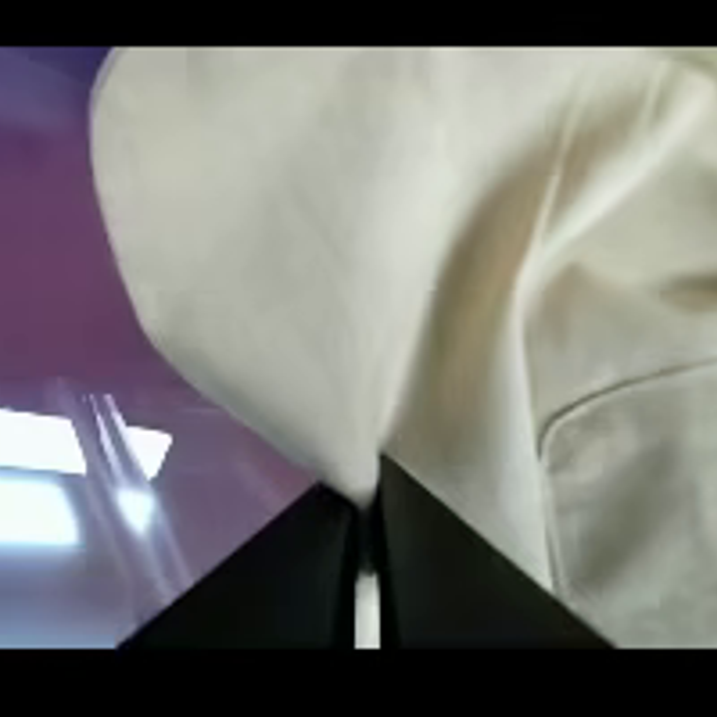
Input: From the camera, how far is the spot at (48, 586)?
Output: 152 mm
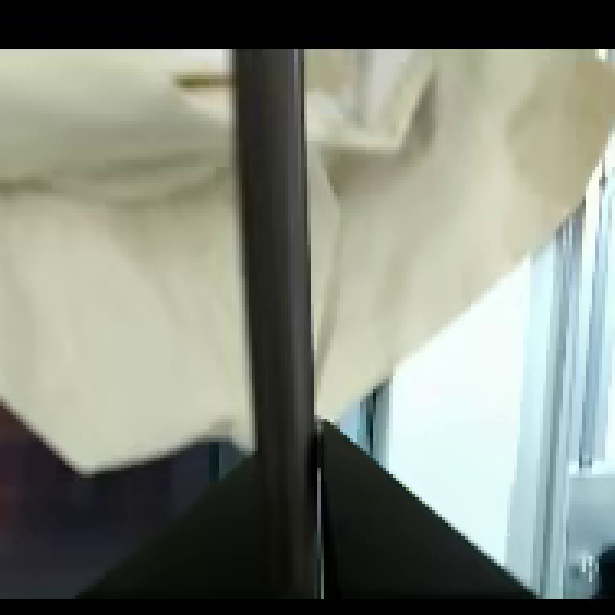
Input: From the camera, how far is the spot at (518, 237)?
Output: 316 mm
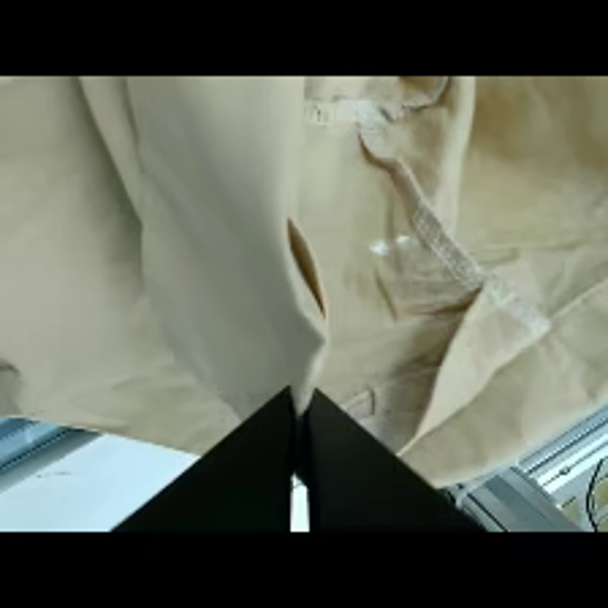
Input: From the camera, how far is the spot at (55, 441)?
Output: 320 mm
